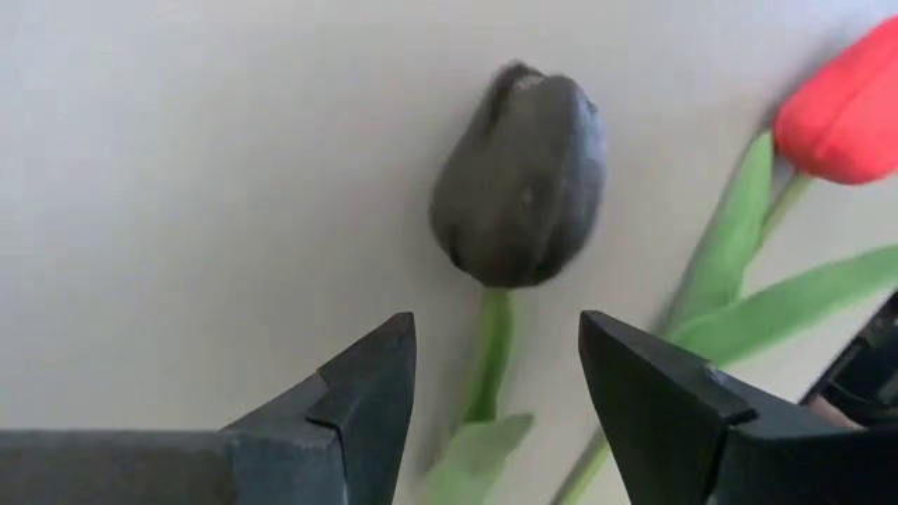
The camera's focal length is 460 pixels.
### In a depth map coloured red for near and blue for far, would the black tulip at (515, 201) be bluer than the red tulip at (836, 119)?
no

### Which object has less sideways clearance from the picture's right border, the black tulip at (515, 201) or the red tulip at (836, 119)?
the red tulip

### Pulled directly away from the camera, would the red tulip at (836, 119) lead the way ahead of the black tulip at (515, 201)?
yes

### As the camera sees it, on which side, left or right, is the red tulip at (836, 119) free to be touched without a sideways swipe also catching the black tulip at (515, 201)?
right

